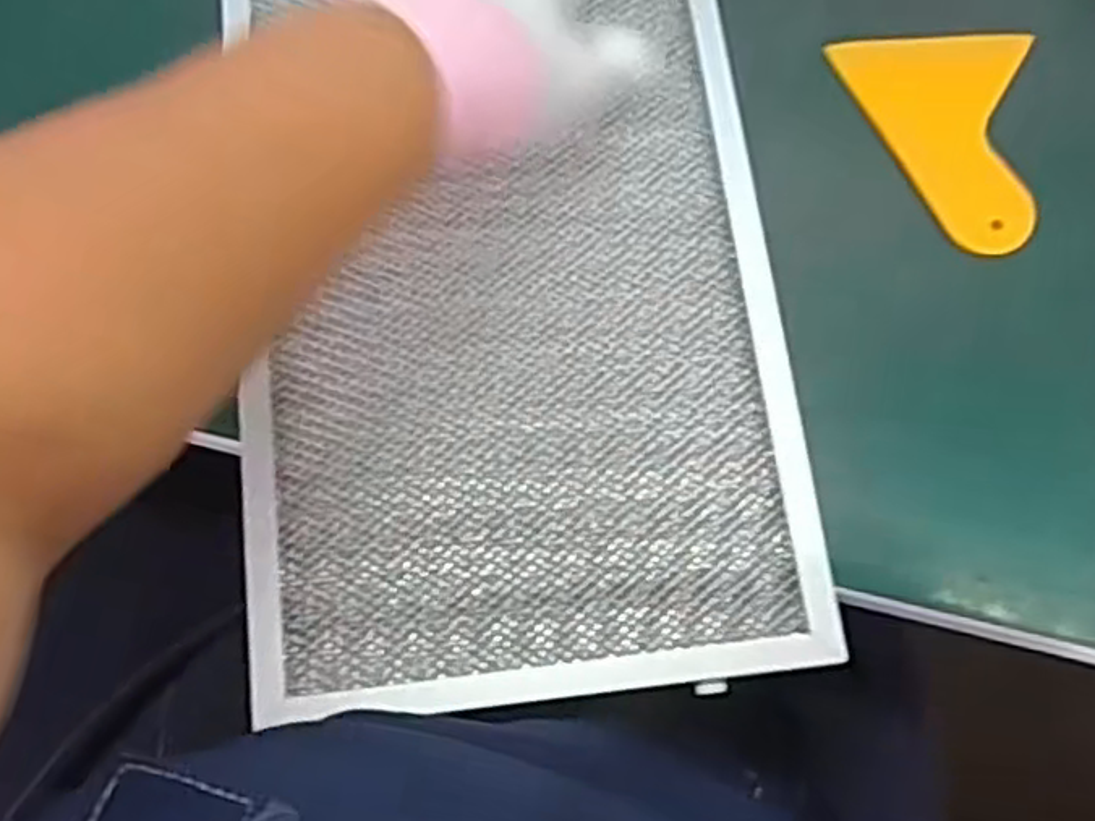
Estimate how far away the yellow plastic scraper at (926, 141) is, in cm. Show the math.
Endpoints: (982, 33), (982, 258)
Physical size ≈ 9.4 cm
Apparent size = 258 - 33 = 225 px
Focal length ≈ 1070 px
Distance = focal length * physical size / apparent size = 1070 * 9.4 / 225 = 44.7 cm
